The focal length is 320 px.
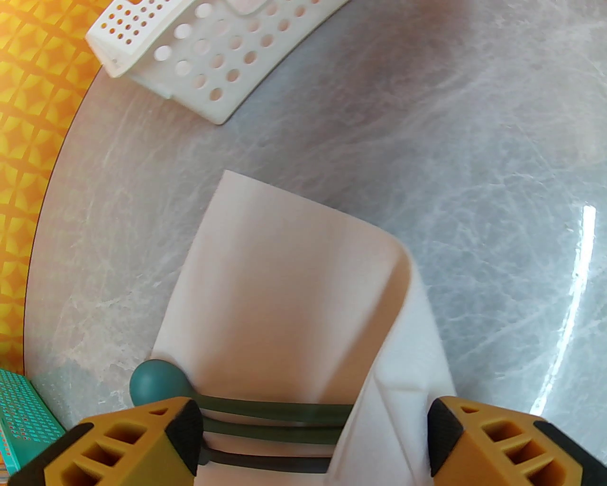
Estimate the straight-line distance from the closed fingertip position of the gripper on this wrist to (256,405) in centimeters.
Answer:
5.4

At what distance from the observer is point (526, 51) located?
0.108 metres

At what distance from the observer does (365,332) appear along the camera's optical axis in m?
0.127

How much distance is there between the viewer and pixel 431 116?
0.422ft

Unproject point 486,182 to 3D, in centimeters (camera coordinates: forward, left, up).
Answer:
(11.4, -7.5, 3.0)

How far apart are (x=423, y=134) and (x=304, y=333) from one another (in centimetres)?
10.4

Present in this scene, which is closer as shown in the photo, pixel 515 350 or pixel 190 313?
pixel 515 350

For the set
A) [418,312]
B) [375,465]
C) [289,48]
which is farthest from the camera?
[289,48]

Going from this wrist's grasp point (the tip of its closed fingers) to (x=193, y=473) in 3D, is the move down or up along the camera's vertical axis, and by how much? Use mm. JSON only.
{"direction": "down", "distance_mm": 25}

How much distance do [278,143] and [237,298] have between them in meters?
0.084

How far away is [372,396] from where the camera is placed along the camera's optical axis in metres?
0.095

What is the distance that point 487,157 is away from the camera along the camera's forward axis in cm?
11.5

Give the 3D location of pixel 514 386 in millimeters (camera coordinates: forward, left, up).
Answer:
(96, -82, -52)

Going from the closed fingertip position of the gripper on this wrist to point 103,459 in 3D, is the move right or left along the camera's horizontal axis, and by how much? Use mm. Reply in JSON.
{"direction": "left", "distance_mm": 47}

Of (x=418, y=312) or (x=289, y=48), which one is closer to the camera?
(x=418, y=312)

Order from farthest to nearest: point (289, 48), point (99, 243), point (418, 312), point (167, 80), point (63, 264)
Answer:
point (63, 264) > point (99, 243) > point (289, 48) > point (167, 80) > point (418, 312)

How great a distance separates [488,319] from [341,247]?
0.070 m

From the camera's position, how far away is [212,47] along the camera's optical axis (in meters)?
0.134

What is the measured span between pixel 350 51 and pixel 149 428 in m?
0.196

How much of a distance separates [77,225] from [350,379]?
306 mm

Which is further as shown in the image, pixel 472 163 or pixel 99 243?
pixel 99 243

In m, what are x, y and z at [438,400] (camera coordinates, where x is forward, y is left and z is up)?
(0.084, -0.041, -0.045)

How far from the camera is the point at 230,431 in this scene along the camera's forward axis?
0.141 meters

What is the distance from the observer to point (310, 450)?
12.4 cm

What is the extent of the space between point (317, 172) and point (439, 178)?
0.057m

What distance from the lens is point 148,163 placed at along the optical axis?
0.216 metres

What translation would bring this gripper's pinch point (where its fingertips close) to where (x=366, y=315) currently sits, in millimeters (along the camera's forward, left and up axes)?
(36, -30, 20)
